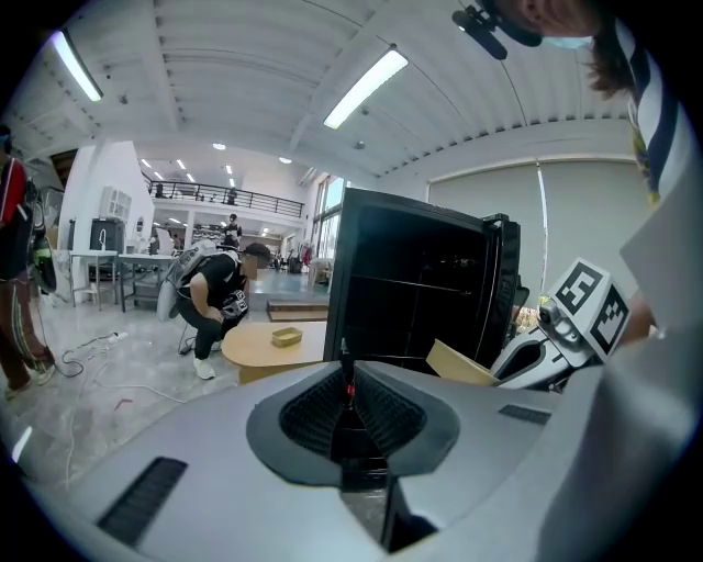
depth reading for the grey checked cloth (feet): not in this picture
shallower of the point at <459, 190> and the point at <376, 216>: point at <376, 216>
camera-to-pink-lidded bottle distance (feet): not in this picture
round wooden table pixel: <275, 349>
